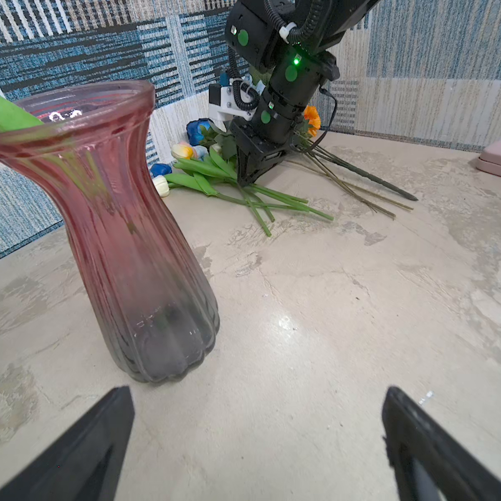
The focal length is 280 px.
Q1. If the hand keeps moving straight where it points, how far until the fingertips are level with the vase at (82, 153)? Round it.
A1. Roughly 8 centimeters.

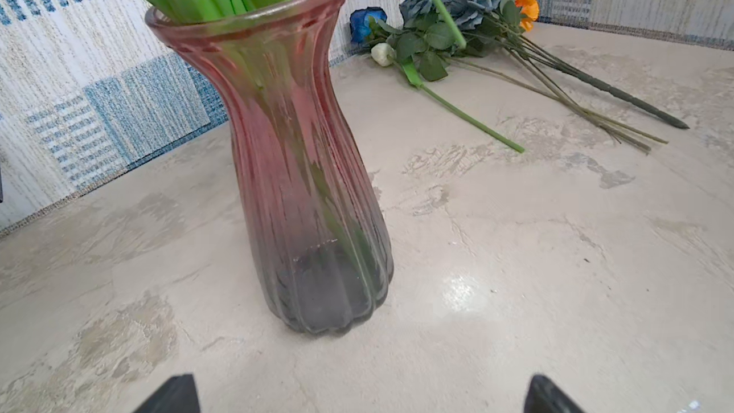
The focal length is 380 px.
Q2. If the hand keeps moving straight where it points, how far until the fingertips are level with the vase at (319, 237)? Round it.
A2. Roughly 14 centimeters.

